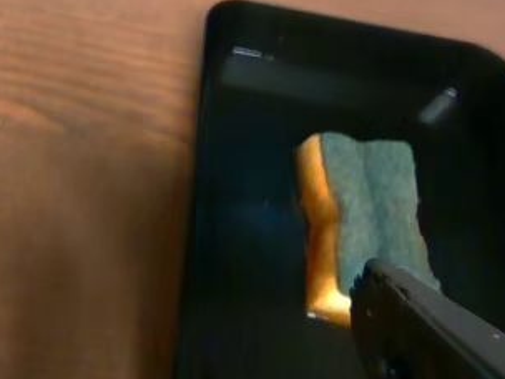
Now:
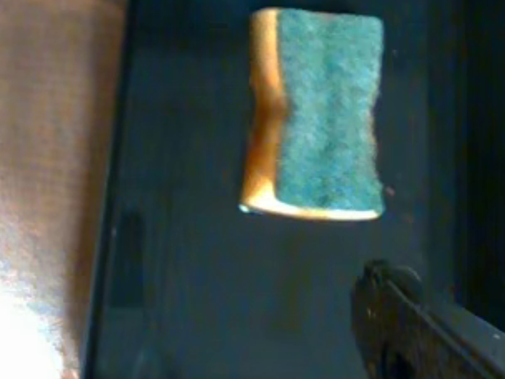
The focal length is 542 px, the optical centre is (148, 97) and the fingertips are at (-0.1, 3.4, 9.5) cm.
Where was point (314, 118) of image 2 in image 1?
[364, 222]
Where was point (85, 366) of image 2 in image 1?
out of view
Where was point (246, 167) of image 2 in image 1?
[308, 278]
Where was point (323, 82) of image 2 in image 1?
[367, 193]
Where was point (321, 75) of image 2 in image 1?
[365, 187]
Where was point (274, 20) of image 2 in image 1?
[317, 143]
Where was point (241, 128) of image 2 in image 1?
[299, 246]
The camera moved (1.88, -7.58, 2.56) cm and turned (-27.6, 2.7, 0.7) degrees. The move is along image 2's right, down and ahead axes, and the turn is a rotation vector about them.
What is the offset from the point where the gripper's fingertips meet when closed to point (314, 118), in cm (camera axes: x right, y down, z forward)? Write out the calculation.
Match in image 1: (364, 222)
Lens distortion: small
Without the rotation = (364, 222) rotated by (27.6, -2.7, -0.7) degrees = (336, -47)
Disparity in y = -47 - 118 = -165 px
Pixels from centre = -47 - 97 = -144 px
Depth = (focal length * move down - pixels from centre * move ahead) / disparity = (542 * (-7.58) - (-144) * 2.56) / (-165) = (-4108.36 - (-368.64)) / (-165) = -3739.72 / (-165) = 22.7 cm
Right of the camera = (x - centre x) * depth / focal length = (314 - 148) * 22.7 / 542 = 7.0 cm
Down from the camera = (y - centre y) * depth / focal length = (118 - 97) * 22.7 / 542 = 0.9 cm
Offset = (right, down, depth) - fingertips = (7.0, 0.9, 22.7) - (-0.1, 3.4, 9.5) = (7.1, -2.5, 13.2) cm
Between the fingers? no
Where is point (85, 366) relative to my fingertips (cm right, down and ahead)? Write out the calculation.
Match in image 1: out of view, so can't triangulate
Depth ~ 21.7 cm
Right of the camera = (x - centre x) * depth / focal length = (85 - 148) * 21.7 / 542 = -2.5 cm
Down from the camera = (y - centre y) * depth / focal length = (366 - 97) * 21.7 / 542 = 10.8 cm
Offset = (right, down, depth) - fingertips = (-2.5, 10.8, 21.7) - (-0.1, 3.4, 9.5) = (-2.4, 7.4, 12.2) cm
Between the fingers? no
